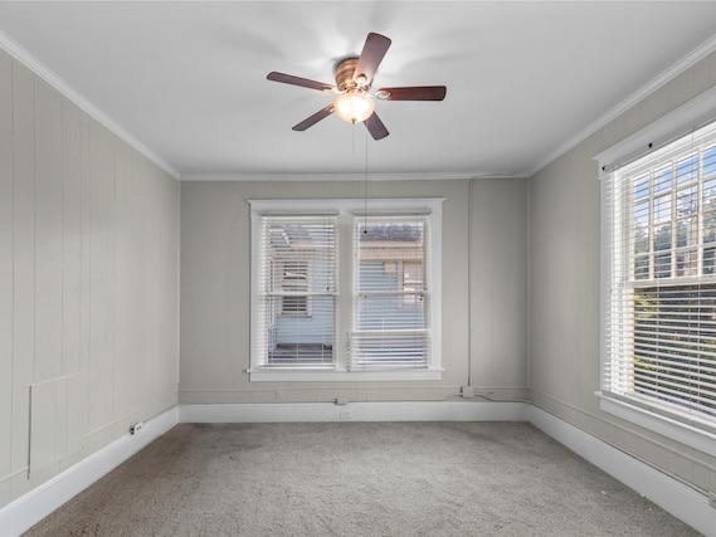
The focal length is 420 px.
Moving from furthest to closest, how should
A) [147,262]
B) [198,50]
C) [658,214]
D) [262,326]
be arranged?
1. [262,326]
2. [147,262]
3. [658,214]
4. [198,50]

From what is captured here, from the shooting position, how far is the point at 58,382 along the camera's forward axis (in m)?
2.51

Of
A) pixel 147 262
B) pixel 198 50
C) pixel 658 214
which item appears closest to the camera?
pixel 198 50

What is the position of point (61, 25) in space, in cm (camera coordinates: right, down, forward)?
(-145, -118, 197)

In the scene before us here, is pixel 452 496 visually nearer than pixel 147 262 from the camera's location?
Yes

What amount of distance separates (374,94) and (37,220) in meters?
2.11

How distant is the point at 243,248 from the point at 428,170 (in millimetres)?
2155

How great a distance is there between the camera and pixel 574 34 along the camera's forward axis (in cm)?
214

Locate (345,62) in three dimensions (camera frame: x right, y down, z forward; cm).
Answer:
(-7, -112, 225)

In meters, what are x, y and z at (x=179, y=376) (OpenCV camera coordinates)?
(-1.92, 1.16, 4.38)

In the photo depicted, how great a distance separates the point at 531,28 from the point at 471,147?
5.61ft

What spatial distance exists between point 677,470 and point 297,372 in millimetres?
3166

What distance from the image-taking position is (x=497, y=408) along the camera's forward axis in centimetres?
449

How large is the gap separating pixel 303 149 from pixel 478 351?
2.79 m

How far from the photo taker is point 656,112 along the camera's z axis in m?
2.68

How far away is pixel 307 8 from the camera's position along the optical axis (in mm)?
1887

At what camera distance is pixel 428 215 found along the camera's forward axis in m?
4.54

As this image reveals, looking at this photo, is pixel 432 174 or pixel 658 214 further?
pixel 432 174

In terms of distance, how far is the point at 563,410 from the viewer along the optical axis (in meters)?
3.79

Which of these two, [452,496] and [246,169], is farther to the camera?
[246,169]

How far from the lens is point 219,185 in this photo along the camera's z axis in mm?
4499

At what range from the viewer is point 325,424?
4287mm

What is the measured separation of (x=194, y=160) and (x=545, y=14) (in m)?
3.19
